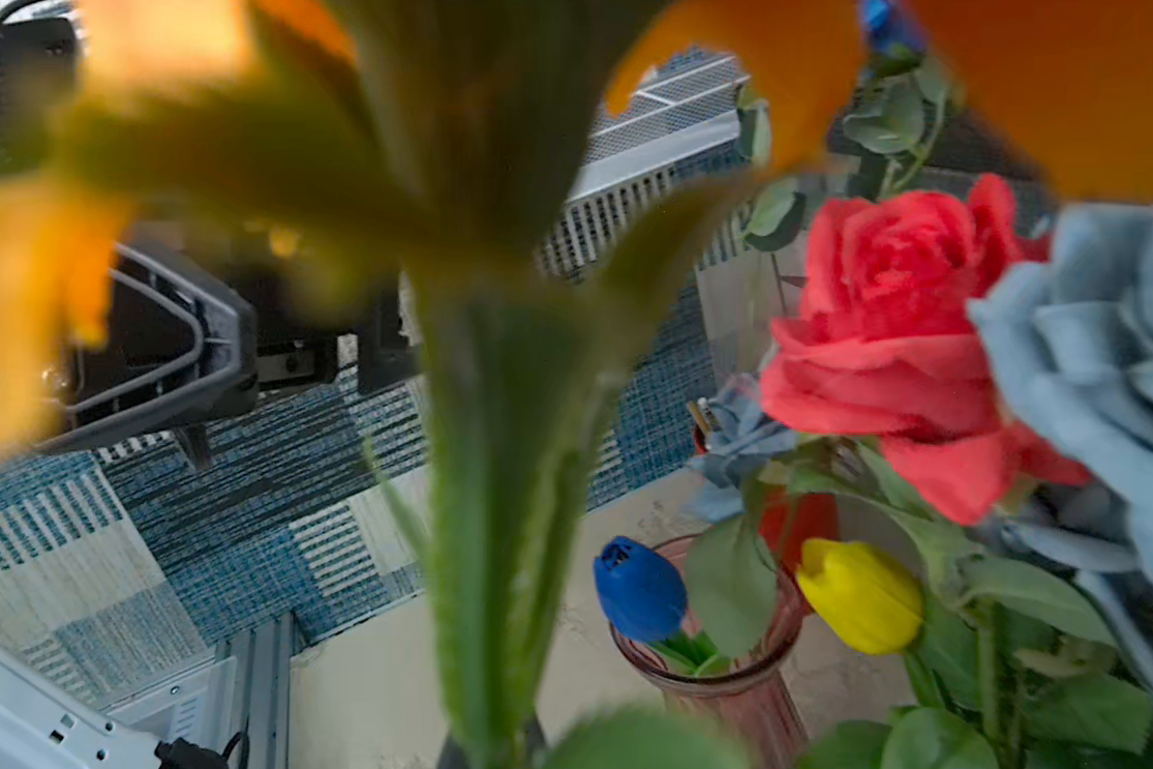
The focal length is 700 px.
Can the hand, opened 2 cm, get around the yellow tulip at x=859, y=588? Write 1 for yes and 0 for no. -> 0
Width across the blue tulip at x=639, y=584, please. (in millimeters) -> Approximately 34 mm.
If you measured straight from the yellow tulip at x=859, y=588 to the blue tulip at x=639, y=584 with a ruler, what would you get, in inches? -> Approximately 3.1 in.
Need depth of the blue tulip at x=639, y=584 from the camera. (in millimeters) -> Approximately 278 mm.
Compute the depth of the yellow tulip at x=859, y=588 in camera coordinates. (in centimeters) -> Approximately 25.3 cm.
